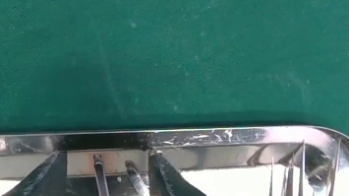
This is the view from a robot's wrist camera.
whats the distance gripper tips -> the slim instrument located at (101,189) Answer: 2.0 centimetres
